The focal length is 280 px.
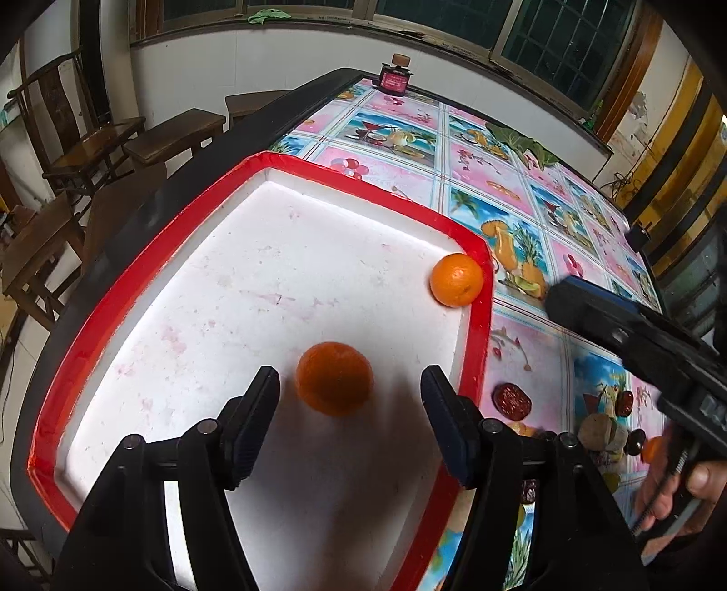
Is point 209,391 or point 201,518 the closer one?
point 201,518

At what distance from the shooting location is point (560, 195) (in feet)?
1.23

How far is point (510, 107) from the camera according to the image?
2.953 ft

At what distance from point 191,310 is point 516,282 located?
26.0 centimetres

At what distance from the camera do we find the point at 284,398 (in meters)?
0.14

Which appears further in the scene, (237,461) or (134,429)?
(134,429)

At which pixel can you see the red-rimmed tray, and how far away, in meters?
[477, 328], 0.163 meters

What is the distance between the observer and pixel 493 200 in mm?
288

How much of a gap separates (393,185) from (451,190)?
0.238 feet

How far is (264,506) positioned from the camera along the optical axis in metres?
0.10

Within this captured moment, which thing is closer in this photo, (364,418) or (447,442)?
(447,442)

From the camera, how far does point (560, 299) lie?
0.09m

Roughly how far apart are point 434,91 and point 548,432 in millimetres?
1319

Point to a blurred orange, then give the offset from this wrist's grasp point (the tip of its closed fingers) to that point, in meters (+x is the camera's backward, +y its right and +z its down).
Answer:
[334,378], offset (0.013, -0.006, 0.000)

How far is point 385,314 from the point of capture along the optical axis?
176mm

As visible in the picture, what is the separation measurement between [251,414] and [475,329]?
140mm

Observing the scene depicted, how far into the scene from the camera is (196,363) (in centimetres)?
13.6

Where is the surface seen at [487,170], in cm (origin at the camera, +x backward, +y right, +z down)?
(-33.4, 19.6, -18.1)

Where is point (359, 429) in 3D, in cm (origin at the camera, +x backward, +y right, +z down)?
(-13.6, 0.5, 6.9)
